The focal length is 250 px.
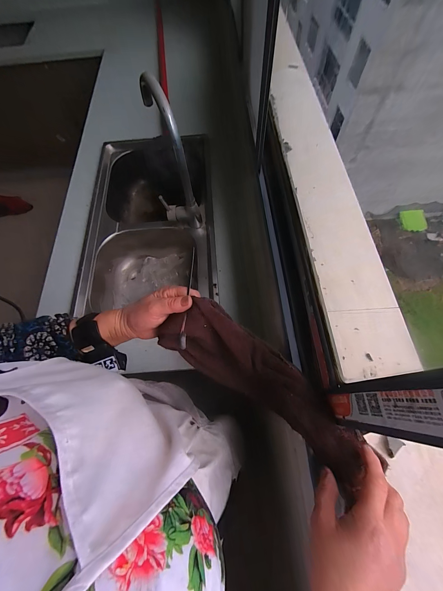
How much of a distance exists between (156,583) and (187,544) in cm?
3.2

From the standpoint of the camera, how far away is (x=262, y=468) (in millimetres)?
582

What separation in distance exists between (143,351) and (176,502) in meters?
0.451

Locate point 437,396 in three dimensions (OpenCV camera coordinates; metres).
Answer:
(0.146, 0.068, 0.166)

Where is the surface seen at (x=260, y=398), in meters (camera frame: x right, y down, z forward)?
(0.066, 0.170, 0.411)

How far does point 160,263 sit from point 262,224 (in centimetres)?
35.8

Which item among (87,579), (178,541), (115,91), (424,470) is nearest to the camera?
(87,579)

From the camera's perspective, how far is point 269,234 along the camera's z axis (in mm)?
553

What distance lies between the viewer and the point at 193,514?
0.197m

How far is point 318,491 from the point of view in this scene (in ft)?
0.968

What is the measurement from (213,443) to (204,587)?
240 millimetres

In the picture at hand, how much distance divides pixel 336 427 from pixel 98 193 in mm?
951

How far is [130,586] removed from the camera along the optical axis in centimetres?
14.6

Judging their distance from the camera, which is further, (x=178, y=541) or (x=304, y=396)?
(x=304, y=396)

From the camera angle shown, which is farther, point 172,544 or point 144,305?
point 144,305

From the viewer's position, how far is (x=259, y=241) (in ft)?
1.975

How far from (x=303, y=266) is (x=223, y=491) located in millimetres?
380

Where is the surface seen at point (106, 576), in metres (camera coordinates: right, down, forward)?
(-0.065, 0.160, 0.144)

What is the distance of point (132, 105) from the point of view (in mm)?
878

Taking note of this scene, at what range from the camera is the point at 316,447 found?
1.113ft

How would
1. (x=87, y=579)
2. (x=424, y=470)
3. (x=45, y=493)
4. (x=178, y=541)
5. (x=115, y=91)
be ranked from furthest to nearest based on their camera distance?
(x=115, y=91) → (x=424, y=470) → (x=178, y=541) → (x=45, y=493) → (x=87, y=579)

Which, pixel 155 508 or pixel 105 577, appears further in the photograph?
pixel 155 508

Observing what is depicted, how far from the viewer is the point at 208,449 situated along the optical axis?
0.385 m
